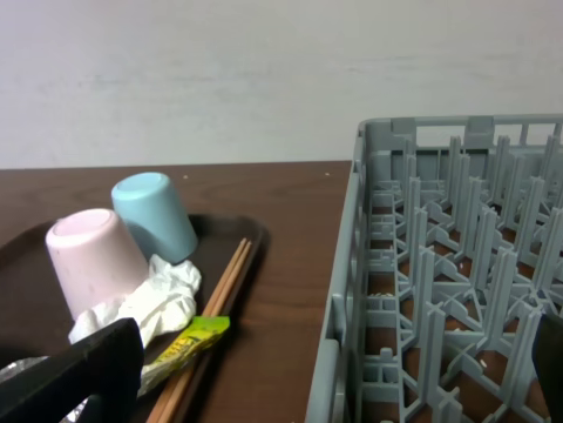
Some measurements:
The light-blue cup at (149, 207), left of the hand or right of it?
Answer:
Left.
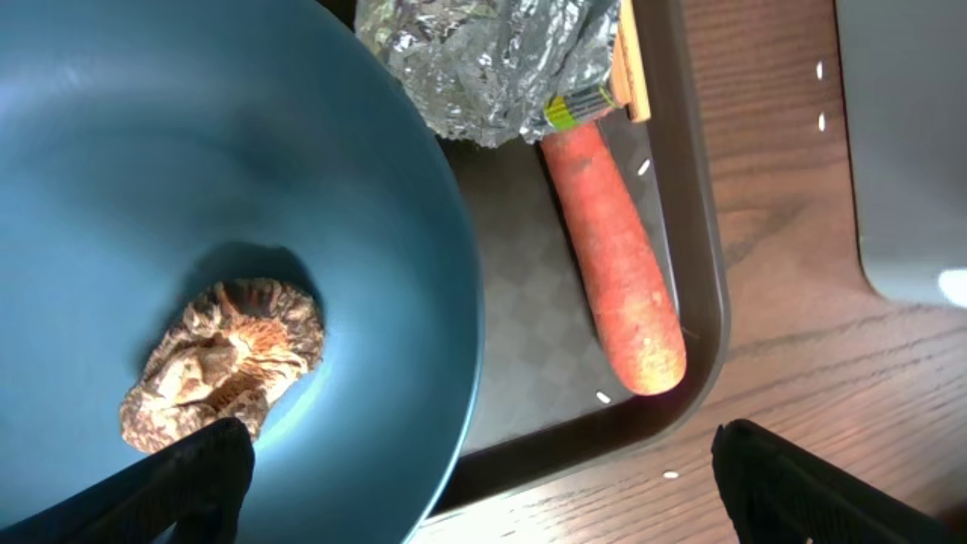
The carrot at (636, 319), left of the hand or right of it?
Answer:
Right.
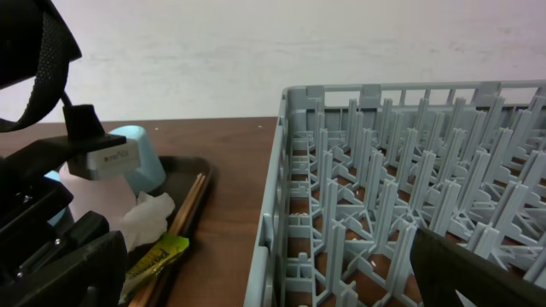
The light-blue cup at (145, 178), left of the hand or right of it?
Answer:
Left.
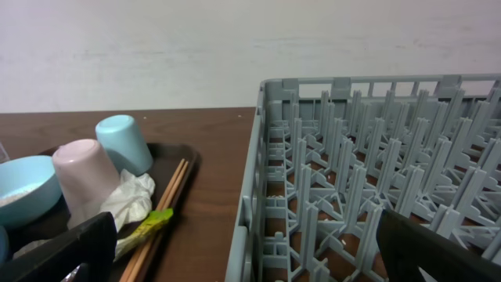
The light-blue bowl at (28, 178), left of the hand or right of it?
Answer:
Left.
